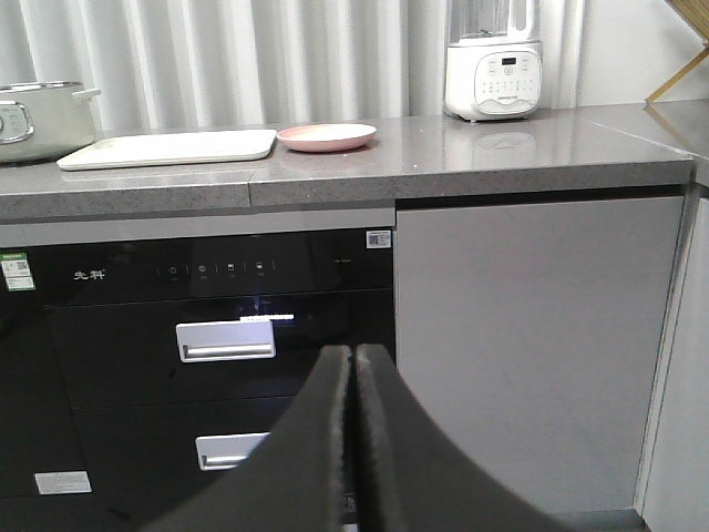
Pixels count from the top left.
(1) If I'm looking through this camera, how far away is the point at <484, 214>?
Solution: 34.3 inches.
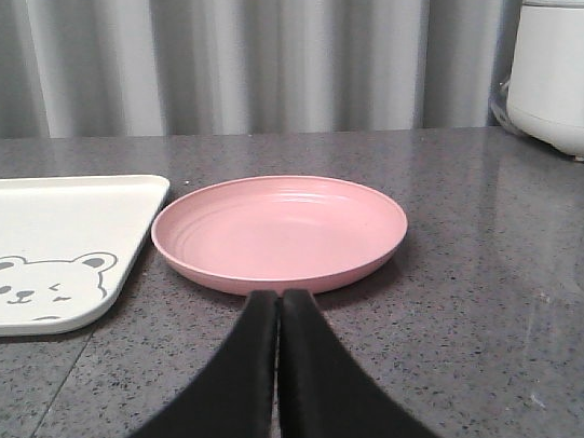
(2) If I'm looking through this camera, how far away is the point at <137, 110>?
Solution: 30.3 inches.
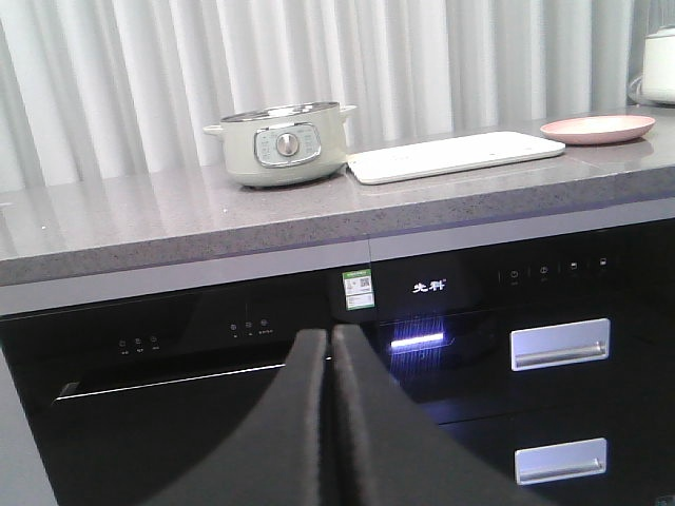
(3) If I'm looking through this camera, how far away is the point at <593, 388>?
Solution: 34.9 inches.
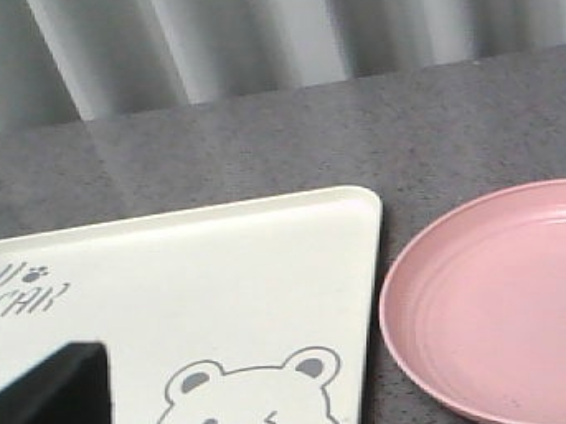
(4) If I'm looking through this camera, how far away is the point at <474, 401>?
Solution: 15.5 inches.
